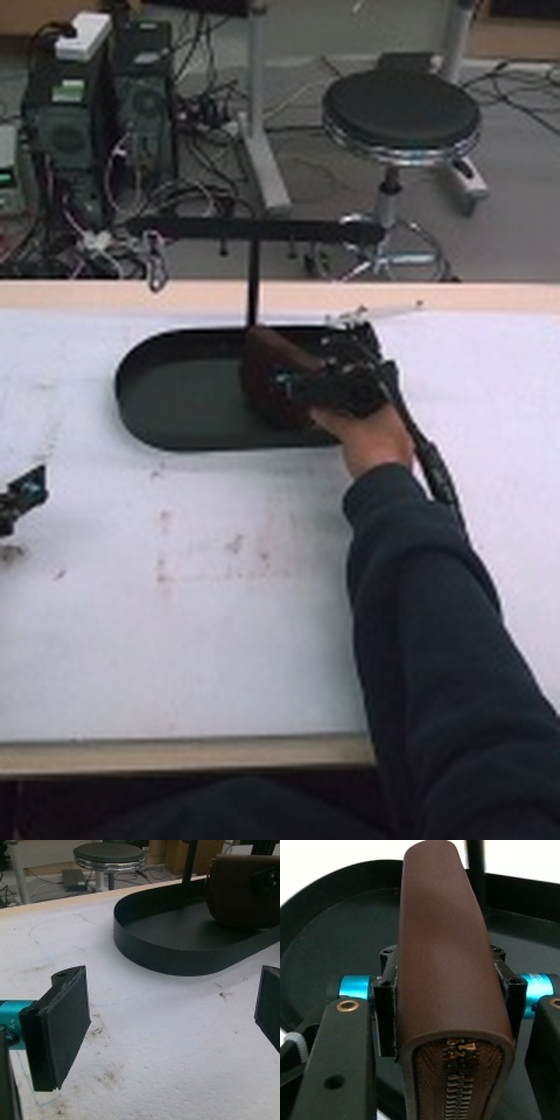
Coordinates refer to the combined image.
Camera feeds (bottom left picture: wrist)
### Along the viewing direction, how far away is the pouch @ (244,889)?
I'd say 304 mm.

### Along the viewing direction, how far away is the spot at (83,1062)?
I'd say 174 mm.

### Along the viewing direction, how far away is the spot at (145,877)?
I'd say 2357 mm.

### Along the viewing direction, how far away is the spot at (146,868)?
I'd say 2638 mm.

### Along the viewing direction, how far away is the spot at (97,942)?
I'd say 293 mm.

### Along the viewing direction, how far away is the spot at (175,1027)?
I'd say 201 mm.

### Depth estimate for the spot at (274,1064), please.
178 mm or so.

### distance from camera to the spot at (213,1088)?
The depth is 162 mm.

